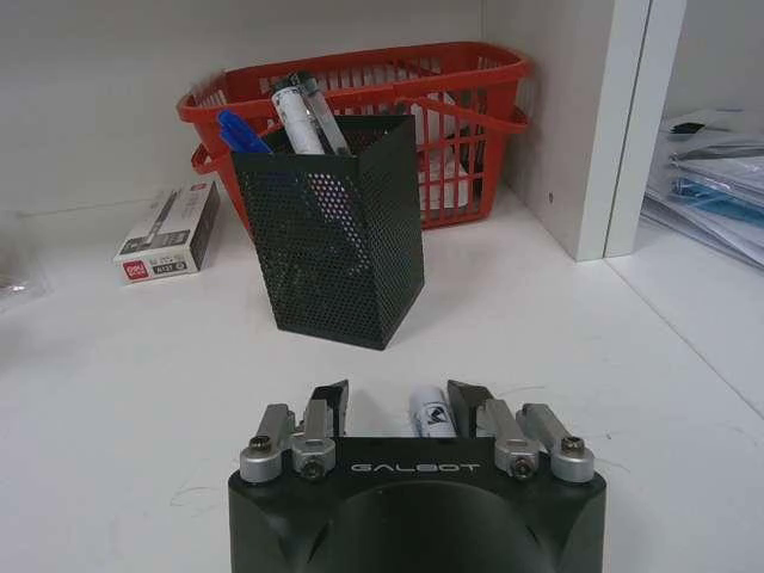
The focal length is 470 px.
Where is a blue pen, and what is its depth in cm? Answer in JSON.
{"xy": [244, 130], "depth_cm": 22.1}
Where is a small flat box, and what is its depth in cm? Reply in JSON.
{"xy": [167, 228], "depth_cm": 37.6}
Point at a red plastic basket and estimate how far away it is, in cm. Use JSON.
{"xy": [458, 114], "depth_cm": 30.2}
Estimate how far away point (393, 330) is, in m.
0.268
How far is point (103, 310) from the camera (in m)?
0.325
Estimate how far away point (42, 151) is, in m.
0.468
